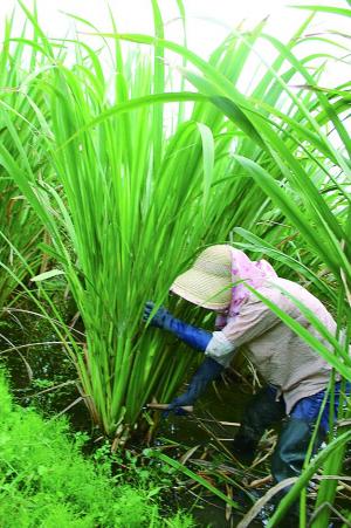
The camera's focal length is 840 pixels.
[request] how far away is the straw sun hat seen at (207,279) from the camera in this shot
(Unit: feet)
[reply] about 11.6 feet
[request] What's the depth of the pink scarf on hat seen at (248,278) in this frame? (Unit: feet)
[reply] about 11.4 feet
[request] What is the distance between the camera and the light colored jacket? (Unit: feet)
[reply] about 11.8 feet
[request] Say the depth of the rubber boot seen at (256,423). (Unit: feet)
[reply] about 13.1 feet
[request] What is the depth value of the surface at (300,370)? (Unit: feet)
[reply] about 11.9 feet
